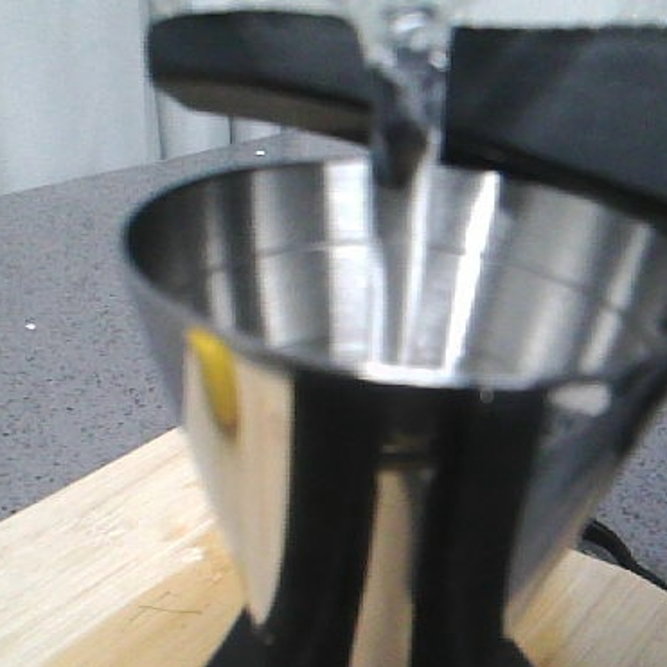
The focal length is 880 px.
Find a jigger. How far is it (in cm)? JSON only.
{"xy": [417, 396], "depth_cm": 5.6}
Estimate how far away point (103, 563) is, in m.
0.306
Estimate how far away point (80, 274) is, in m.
0.515
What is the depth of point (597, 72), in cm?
7.5
